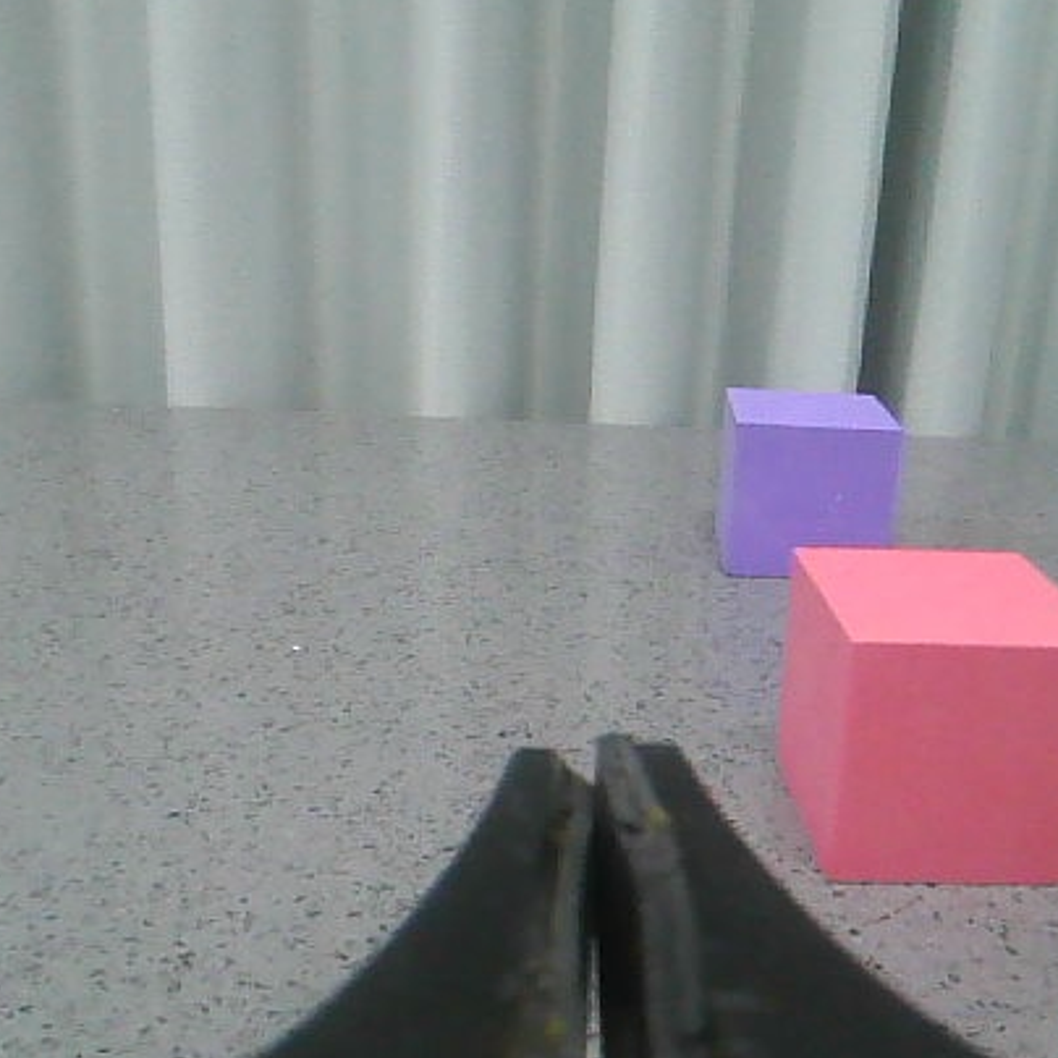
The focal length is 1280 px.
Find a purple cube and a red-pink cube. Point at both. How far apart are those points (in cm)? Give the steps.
Purple cube: at (810, 459), depth ≈ 47.3 cm
Red-pink cube: at (949, 682), depth ≈ 28.2 cm
Difference in the image plane ≈ 6.1 cm
Depth difference = 47.3 - 28.2 = 19.1 cm
Total distance = √(difference in the image plane² + depth difference²) = √(6.1² + 19.1²) = 20.1 cm
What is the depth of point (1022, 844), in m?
0.297
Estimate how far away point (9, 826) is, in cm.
30.6
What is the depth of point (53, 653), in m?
0.397
